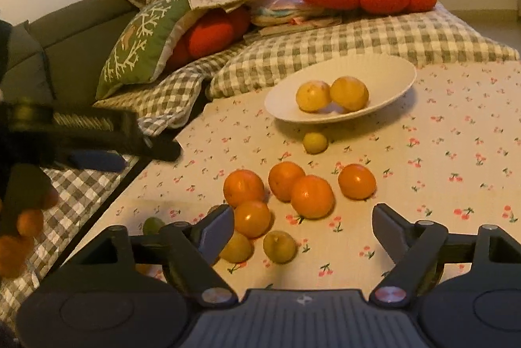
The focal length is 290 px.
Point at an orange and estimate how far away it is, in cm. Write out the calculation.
Pixel: (284, 174)
Endpoints: (274, 195), (293, 162)
Span in pixels = √((293 - 274)² + (195 - 162)²) = 38 px
Real span ≈ 3.7 cm
Distance = focal length × real span / span in pixels = 290 × 3.7 / 38 = 28.2 cm
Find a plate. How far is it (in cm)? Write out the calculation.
Pixel: (387, 76)
Endpoints: (264, 104), (416, 73)
Span in pixels = √((416 - 264)² + (104 - 73)²) = 155 px
Real span ≈ 20.9 cm
Distance = focal length × real span / span in pixels = 290 × 20.9 / 155 = 39.1 cm
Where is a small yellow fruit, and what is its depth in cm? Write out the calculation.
Pixel: (313, 97)
Endpoints: (295, 98), (330, 94)
Span in pixels = √((330 - 295)² + (98 - 94)²) = 35 px
Real span ≈ 4.7 cm
Distance = focal length × real span / span in pixels = 290 × 4.7 / 35 = 38.9 cm
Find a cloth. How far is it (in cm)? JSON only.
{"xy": [517, 145], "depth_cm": 25.5}
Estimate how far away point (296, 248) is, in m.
0.225
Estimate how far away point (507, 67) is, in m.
0.396
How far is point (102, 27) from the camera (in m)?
0.846
